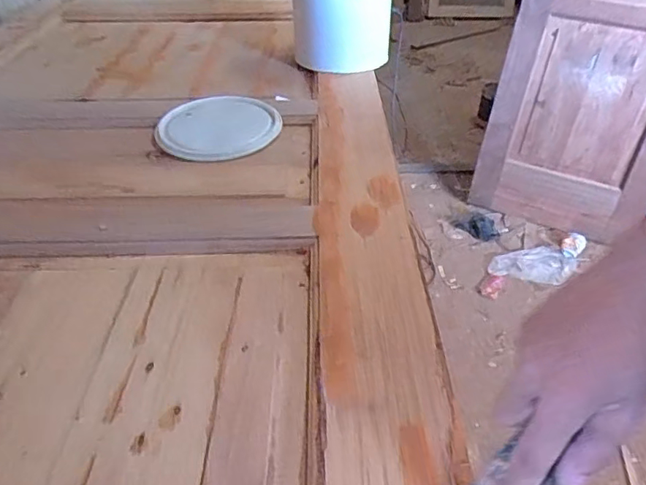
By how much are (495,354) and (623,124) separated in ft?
3.187

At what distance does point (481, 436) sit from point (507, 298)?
1.788 ft

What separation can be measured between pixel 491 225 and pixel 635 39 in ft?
2.546

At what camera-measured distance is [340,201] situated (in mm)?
602

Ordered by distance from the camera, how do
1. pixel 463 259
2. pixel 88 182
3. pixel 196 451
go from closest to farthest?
1. pixel 196 451
2. pixel 88 182
3. pixel 463 259

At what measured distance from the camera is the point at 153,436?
1.255 feet

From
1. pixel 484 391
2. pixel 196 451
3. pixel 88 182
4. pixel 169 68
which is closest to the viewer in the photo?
pixel 196 451

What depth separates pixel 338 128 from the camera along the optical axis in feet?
2.514

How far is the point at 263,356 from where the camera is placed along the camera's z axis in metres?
0.441

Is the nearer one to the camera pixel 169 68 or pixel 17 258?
pixel 17 258

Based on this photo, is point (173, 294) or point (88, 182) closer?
point (173, 294)

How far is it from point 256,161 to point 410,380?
39.5cm

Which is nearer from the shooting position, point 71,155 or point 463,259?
point 71,155

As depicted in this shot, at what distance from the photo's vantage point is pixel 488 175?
2.076 m

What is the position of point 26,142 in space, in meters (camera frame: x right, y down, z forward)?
(-0.430, -0.145, 0.760)

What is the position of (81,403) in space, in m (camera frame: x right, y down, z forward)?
(-0.188, 0.125, 0.407)

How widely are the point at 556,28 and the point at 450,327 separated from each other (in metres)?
1.082

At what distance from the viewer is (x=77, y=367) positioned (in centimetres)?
43.8

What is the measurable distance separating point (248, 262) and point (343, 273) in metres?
0.104

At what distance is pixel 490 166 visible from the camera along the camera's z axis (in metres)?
2.066

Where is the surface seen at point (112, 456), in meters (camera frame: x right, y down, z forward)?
(-0.150, 0.152, 0.372)

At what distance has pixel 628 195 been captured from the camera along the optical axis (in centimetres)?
189.0

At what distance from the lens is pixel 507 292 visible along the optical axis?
175.1 cm
